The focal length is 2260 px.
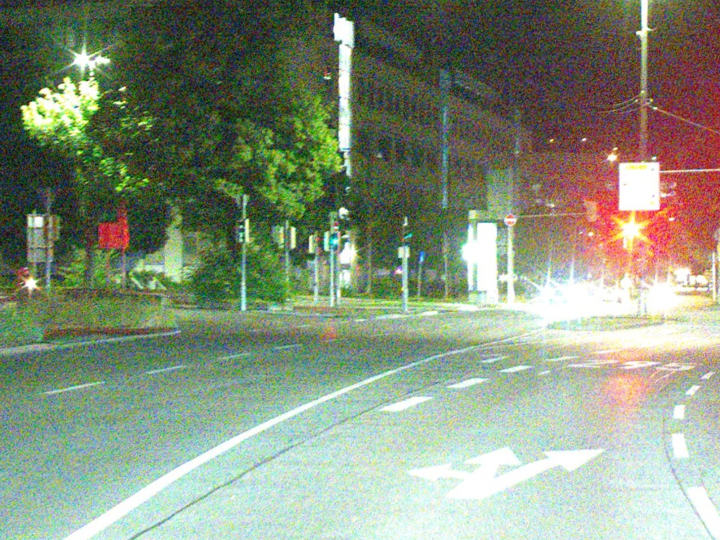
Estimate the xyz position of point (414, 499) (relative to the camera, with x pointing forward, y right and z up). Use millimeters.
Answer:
(15771, 383, -1594)

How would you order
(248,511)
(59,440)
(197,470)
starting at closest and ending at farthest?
(248,511) → (197,470) → (59,440)

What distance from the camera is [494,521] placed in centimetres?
1453

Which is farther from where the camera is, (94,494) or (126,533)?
(94,494)

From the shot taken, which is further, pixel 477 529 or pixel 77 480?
pixel 77 480

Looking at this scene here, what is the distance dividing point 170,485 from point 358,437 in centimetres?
541

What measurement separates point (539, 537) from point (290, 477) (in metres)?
4.05

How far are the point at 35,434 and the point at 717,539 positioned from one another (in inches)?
353

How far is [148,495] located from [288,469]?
2.48 meters

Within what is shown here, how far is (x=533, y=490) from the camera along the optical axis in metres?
16.6

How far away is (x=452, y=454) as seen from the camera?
19.8 meters

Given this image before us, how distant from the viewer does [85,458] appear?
18.7 m

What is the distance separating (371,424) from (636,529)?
9.76 m

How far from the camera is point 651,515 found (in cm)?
1495

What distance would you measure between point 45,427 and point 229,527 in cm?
825

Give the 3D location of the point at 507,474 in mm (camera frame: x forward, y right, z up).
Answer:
(17816, 1165, -1606)

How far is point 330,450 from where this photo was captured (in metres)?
20.2

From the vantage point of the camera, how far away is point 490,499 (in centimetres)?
1588

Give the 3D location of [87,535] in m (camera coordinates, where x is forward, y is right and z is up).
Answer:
(13.33, -1.62, -1.56)

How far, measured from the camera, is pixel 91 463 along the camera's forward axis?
18.0 meters

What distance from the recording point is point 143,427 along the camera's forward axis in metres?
22.4

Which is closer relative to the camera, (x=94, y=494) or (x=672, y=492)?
(x=94, y=494)

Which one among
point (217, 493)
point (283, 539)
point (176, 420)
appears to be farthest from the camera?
point (176, 420)
